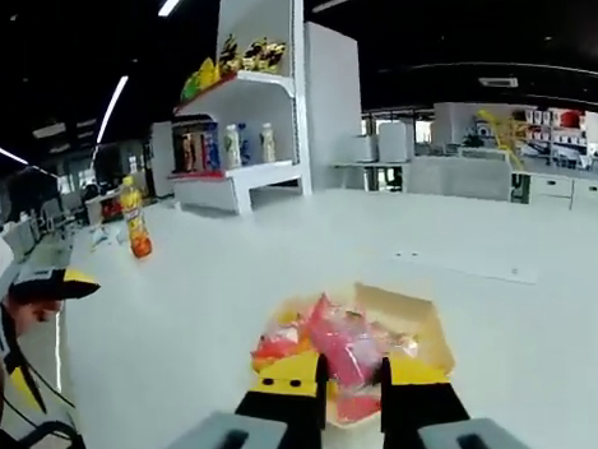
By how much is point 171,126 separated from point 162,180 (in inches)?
54.50

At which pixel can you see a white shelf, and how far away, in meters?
(253, 110), 1.201 meters

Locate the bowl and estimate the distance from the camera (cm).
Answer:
(430, 309), 27.3 cm

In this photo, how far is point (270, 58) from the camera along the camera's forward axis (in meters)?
1.006

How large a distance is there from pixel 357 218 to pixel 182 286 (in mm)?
510

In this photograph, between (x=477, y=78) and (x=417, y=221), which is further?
(x=477, y=78)

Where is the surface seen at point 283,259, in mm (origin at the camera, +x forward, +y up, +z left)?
(555, -72, 33)

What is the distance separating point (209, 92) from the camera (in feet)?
3.316

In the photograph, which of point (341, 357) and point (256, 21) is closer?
point (341, 357)

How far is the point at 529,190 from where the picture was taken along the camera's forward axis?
5.029 feet

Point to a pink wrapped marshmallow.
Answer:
(346, 350)

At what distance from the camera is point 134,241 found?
64.7 cm

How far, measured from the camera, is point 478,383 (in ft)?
0.599

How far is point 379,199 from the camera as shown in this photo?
0.982 m

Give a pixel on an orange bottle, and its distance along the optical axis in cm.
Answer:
[134,234], 64.2 cm

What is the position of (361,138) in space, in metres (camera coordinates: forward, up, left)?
(2.544, 0.867, -0.603)

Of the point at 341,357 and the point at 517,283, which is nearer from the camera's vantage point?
the point at 341,357

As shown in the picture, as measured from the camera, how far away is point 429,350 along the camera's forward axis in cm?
22.8

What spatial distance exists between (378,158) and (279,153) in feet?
5.553

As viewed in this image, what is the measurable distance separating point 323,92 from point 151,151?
5245mm

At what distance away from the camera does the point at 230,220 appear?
0.932 meters
